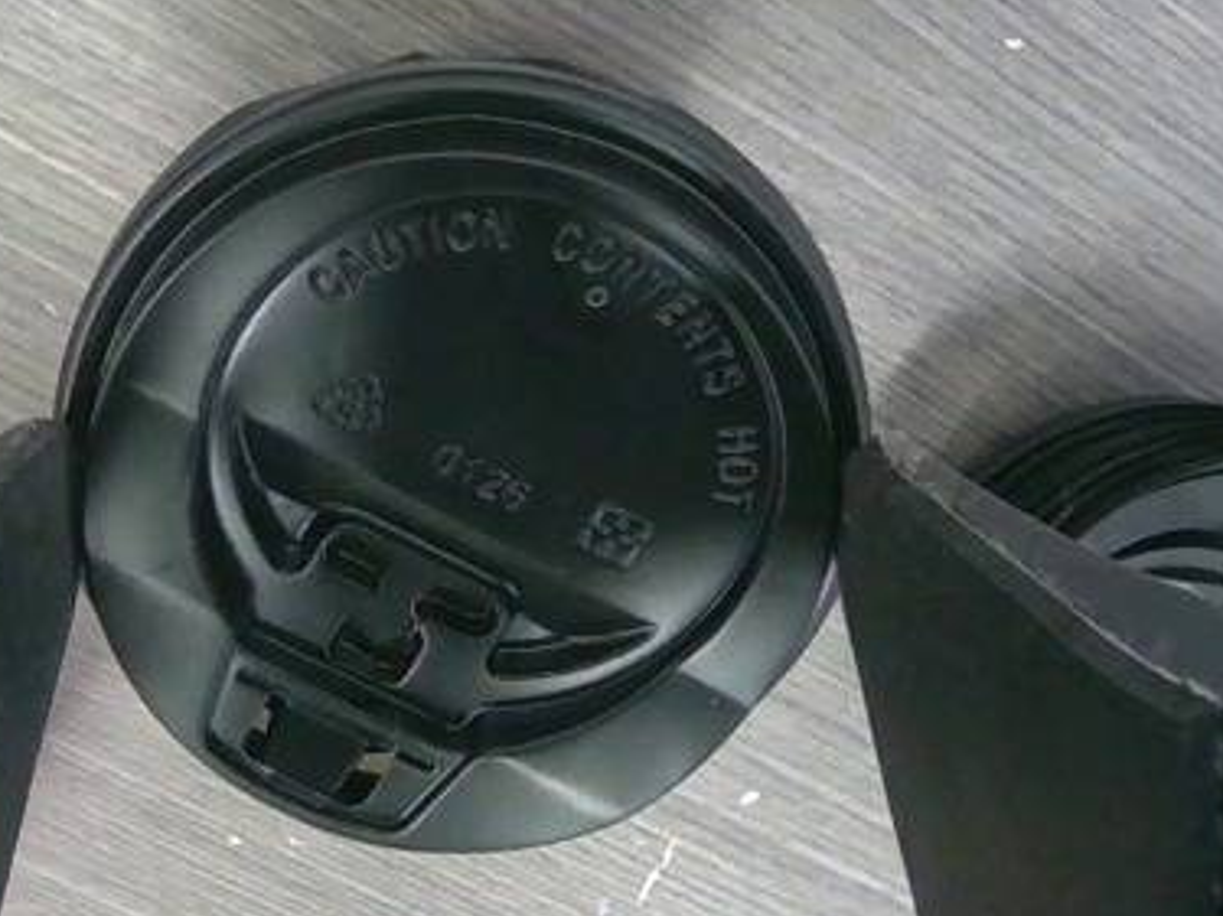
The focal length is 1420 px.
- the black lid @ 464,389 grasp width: 77 millimeters.
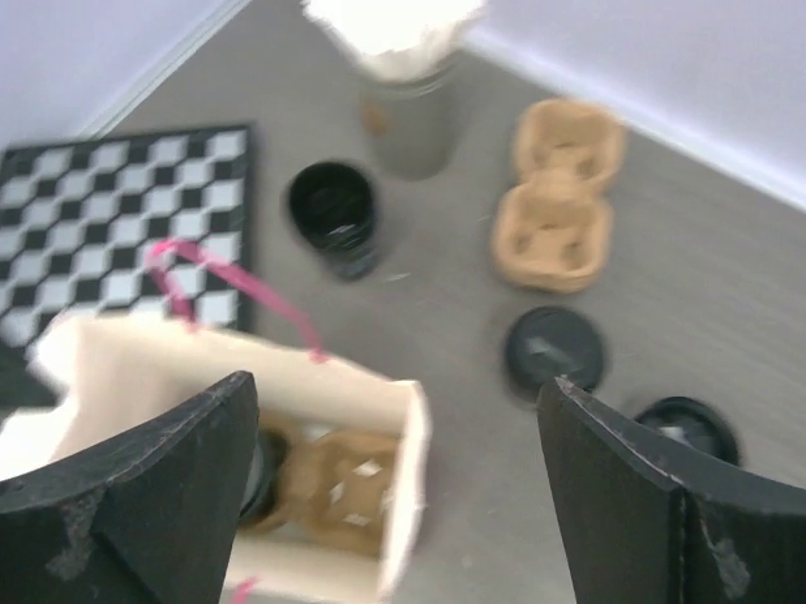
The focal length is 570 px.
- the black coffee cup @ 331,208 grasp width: 78 millimeters.
